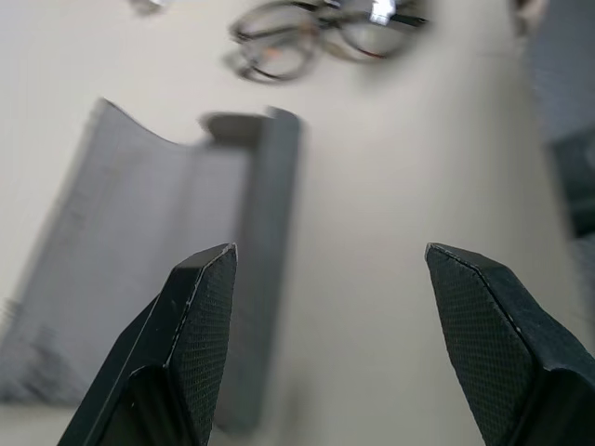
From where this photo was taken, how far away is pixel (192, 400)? 6.7cm
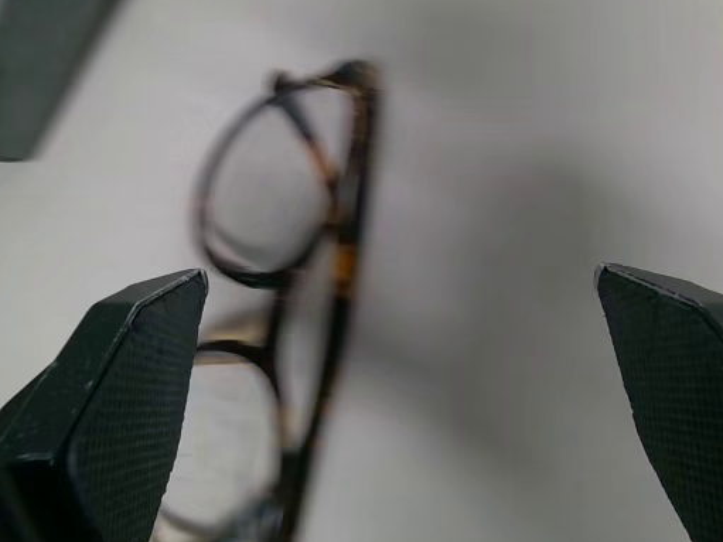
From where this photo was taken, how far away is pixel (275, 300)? 14.7cm
